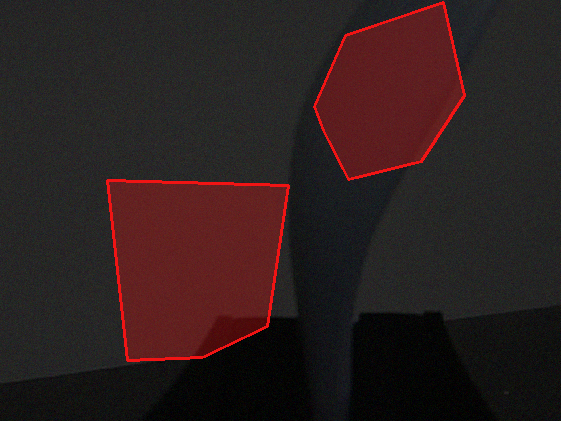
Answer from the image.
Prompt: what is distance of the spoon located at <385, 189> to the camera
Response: 88 millimeters, roughly.

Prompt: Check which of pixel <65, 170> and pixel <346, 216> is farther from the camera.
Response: My answer is pixel <65, 170>.

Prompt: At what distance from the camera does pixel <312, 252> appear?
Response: Roughly 94 millimeters from the viewpoint.

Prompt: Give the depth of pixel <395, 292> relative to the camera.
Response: Looks like 726 millimeters.

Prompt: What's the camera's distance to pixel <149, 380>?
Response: I'd estimate 693 millimeters.

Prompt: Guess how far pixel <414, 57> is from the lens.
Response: 86 millimeters or so.

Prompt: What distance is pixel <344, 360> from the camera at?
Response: It's 97 millimeters away.

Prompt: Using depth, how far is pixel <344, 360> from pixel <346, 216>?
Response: They're about 19 millimeters apart.

